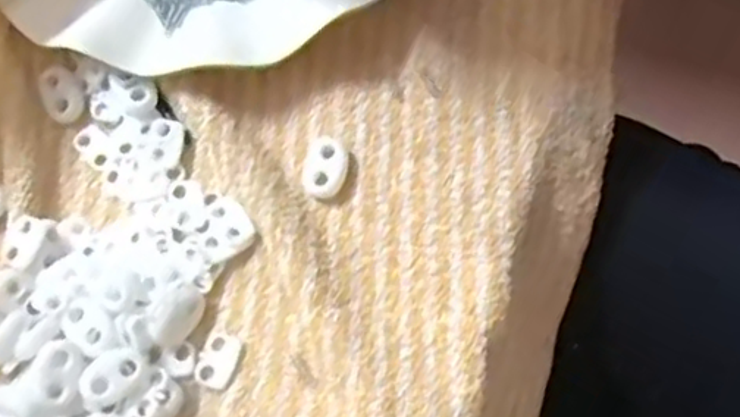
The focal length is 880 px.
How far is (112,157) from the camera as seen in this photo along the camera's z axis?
1.066 ft

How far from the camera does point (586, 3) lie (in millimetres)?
338

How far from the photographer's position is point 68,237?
0.310 m

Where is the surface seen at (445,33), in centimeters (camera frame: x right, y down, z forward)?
(2.9, -6.6, 33.3)

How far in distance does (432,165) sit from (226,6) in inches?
3.94

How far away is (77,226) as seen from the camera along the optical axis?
12.24 inches

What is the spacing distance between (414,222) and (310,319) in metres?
0.051

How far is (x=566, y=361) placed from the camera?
16.55 inches

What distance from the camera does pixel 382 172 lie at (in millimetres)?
319

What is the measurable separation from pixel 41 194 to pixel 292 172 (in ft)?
0.303

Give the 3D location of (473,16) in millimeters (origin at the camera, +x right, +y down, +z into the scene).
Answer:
(40, -73, 337)

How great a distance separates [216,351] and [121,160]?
0.266 feet

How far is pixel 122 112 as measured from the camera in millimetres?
326

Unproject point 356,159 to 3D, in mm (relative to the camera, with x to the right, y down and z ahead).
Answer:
(-5, -18, 321)

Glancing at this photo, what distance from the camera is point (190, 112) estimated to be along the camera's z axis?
31.8 cm

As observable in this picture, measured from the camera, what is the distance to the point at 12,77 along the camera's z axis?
1.073 ft

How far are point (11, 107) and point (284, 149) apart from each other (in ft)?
0.339

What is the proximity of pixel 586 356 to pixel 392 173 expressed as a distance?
0.160 metres
